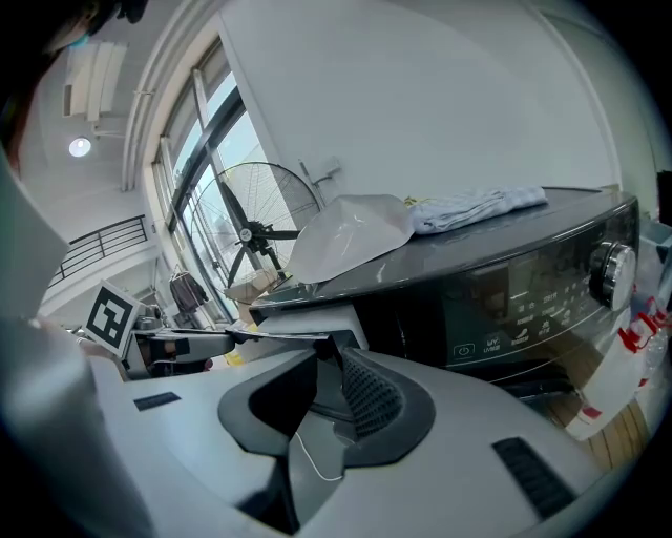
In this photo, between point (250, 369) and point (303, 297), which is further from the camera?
point (303, 297)

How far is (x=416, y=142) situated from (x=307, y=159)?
0.592m

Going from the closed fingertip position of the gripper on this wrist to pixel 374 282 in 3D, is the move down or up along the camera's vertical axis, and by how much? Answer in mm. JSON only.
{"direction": "up", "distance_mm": 43}

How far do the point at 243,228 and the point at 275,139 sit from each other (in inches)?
25.05

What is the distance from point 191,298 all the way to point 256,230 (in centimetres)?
266.7

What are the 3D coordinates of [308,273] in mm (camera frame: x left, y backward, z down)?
(29, -187, 4)

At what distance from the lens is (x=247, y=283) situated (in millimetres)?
1100

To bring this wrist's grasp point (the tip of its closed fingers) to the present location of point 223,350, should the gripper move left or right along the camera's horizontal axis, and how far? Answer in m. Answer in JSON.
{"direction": "left", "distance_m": 0.135}

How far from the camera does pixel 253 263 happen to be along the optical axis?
5.728 feet

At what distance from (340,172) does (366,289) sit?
84.6cm

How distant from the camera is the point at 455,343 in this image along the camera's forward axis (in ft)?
0.352

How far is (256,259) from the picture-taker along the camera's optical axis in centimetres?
169.8

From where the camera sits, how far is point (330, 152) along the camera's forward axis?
749 millimetres

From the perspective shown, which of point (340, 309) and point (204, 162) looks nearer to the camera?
point (340, 309)

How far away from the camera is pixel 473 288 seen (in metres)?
0.091

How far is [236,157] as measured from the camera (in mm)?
1341

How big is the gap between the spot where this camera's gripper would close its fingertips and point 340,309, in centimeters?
5.1

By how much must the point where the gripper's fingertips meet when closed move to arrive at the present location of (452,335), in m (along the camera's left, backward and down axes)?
(-0.105, 0.000, 0.001)

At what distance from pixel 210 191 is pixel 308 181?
5.711 feet

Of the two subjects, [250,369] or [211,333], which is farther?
[211,333]

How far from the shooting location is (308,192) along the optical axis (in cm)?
75.0

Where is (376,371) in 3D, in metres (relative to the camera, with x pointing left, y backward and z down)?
(-0.023, -0.072, 0.052)

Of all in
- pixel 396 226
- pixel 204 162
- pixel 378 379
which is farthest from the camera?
pixel 204 162

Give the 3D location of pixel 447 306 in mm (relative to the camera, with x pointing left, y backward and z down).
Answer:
(-87, -103, 27)

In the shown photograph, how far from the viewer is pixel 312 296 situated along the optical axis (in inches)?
6.85

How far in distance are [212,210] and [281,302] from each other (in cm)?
233.3

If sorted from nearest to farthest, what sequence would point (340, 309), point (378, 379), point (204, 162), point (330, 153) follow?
point (378, 379)
point (340, 309)
point (330, 153)
point (204, 162)
